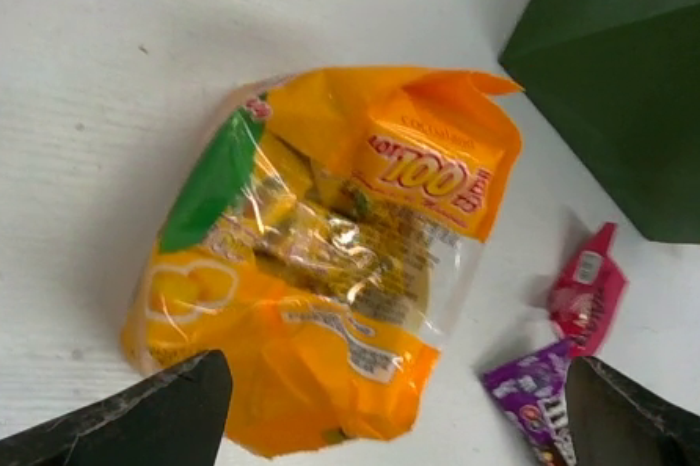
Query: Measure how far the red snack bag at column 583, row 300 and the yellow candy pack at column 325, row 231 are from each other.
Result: 25.4 cm.
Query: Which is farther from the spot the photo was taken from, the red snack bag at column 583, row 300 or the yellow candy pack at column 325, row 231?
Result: The red snack bag.
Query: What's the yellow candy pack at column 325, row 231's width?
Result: 11.3 cm.
